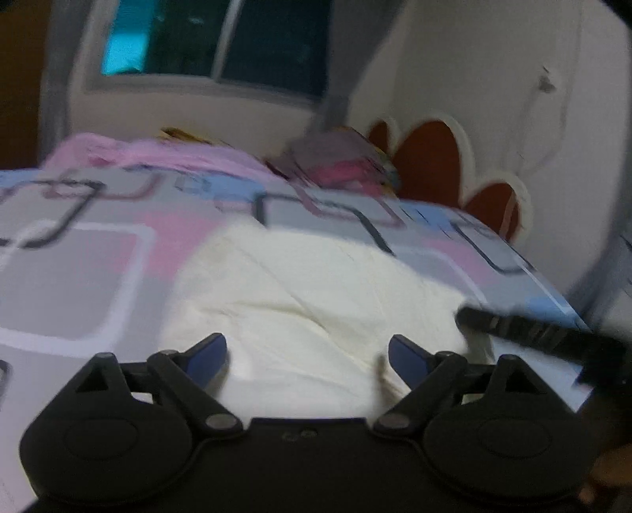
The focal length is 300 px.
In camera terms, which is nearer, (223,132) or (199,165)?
(199,165)

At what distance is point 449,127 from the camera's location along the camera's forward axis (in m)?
1.306

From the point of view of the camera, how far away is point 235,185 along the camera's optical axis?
2.050 feet

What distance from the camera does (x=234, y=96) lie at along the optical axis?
1.650 metres

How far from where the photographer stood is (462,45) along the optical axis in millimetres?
1191

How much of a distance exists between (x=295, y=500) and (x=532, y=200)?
1374 mm

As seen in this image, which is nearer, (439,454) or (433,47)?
(439,454)

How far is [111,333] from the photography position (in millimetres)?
233

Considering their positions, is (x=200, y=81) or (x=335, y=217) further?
(x=200, y=81)

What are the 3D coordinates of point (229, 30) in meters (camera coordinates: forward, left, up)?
(1.384, 0.519, 1.533)

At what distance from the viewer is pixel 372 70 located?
1746mm

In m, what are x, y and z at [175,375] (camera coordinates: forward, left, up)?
(0.081, 0.042, -0.033)

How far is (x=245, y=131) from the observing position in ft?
5.864

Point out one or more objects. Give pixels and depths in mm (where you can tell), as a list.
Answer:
- white cord (563, 125)
- patterned bed sheet (71, 276): 269 mm
- cream quilted garment (316, 300)

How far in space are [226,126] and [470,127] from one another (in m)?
1.476

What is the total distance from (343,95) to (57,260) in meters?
1.994

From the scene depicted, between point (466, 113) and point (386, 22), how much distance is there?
0.982 metres

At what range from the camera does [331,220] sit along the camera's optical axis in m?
0.593
